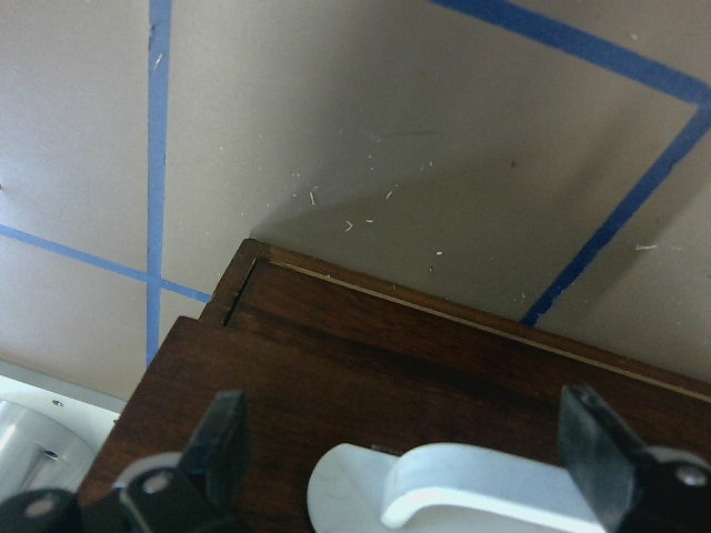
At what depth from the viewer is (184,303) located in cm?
37.0

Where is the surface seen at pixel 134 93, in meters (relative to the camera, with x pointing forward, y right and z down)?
(0.263, -0.116, -0.087)

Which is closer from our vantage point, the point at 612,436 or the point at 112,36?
the point at 612,436

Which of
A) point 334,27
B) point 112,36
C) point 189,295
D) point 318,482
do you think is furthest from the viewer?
point 189,295

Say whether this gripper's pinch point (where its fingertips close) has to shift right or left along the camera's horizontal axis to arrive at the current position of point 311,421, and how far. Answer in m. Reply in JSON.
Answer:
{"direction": "left", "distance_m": 0.035}

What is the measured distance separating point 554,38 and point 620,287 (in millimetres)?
147

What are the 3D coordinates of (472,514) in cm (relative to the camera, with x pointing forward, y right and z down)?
(18.4, 3.8, 8.8)

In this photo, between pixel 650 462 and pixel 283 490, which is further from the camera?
pixel 283 490

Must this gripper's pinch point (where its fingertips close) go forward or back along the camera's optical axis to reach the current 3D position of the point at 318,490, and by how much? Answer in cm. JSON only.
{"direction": "forward", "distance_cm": 3.9}

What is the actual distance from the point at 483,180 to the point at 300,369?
130mm

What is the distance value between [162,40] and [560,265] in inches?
9.17

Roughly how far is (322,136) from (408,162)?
1.77 inches

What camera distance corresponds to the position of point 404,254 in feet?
0.991

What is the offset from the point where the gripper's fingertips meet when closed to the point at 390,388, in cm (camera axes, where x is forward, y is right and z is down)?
(10.0, 0.1, 2.3)

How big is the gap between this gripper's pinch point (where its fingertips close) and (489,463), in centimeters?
4.6

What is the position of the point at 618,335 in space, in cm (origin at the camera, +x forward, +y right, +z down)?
(31.6, 15.5, 4.3)

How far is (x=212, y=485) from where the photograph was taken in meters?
0.113

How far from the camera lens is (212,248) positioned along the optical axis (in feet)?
1.072

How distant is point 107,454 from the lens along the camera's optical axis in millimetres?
198

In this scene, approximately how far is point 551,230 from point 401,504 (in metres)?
0.163

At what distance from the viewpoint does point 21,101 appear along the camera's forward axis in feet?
0.913

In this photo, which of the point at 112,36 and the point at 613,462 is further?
the point at 112,36

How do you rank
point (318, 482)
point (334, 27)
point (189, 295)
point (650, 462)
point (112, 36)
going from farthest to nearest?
1. point (189, 295)
2. point (112, 36)
3. point (334, 27)
4. point (318, 482)
5. point (650, 462)

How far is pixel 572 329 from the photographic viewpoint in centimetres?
31.9

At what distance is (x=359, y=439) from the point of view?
23.1 centimetres

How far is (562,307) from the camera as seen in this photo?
308 mm
